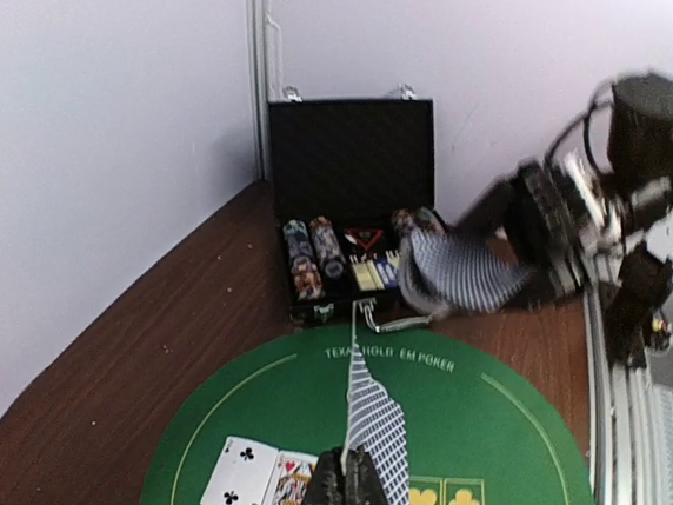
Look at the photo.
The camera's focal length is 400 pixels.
Question: Which has more distance from the camera: the spot at pixel (512, 125) or the spot at pixel (427, 457)?
Answer: The spot at pixel (512, 125).

Question: For this image, determine the depth of the spot at pixel (328, 237). A rough figure will do.
Answer: About 0.62 m.

Question: Which has the larger distance to the camera, the spot at pixel (268, 207) or the spot at pixel (646, 477)?
Answer: The spot at pixel (268, 207).

Question: nearer the camera? the spot at pixel (450, 464) or the spot at pixel (146, 82)
Answer: The spot at pixel (450, 464).

Question: Estimate how far the spot at pixel (328, 237) lies from the spot at pixel (427, 457) in the physical scene. A rough figure will do.
Answer: About 0.36 m.

